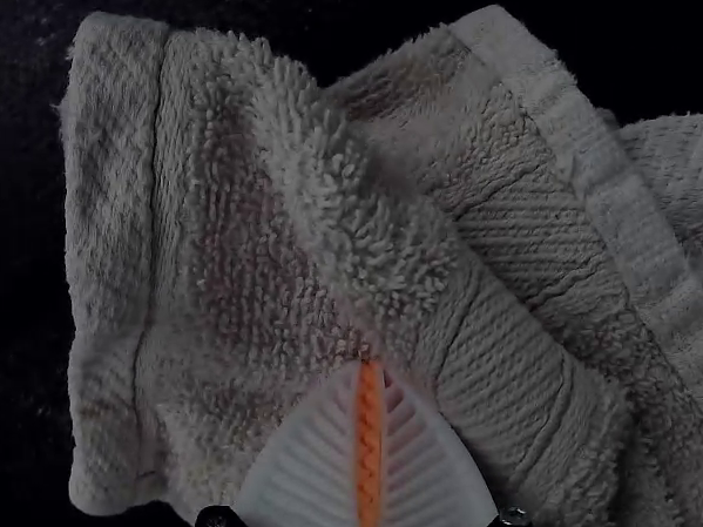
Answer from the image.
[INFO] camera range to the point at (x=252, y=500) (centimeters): 11
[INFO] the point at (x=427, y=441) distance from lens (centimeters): 11
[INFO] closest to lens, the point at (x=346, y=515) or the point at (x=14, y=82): point at (x=346, y=515)
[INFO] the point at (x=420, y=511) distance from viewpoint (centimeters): 10
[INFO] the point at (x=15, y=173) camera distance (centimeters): 19
